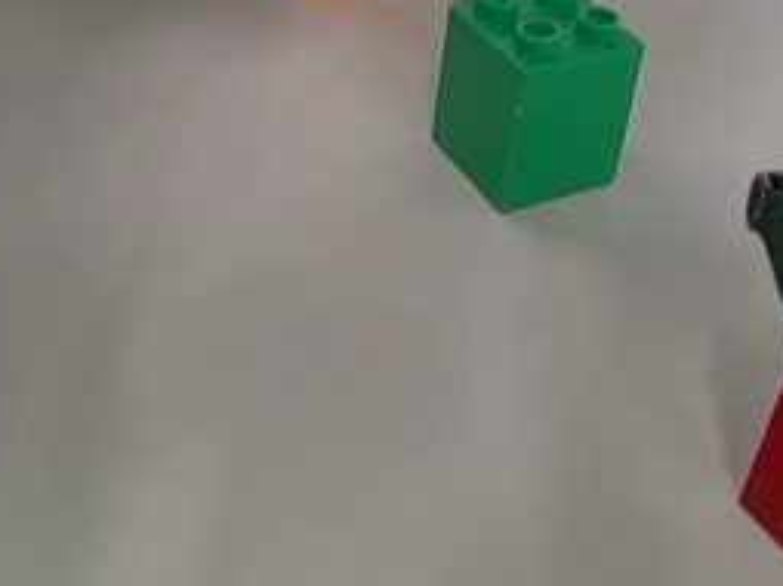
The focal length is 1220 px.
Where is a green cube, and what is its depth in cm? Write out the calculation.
Pixel: (541, 63)
Edge pixels: (442, 80), (631, 107)
Span in the image = sqrt((631 - 442)^2 + (107 - 80)^2) = 191 px
Real span ≈ 4.4 cm
Distance from the camera = focal length * real span / span in the image = 1220 * 4.4 / 191 = 28.1 cm
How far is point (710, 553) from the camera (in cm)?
20.9
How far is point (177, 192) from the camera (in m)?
0.290
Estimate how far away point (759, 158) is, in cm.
30.8
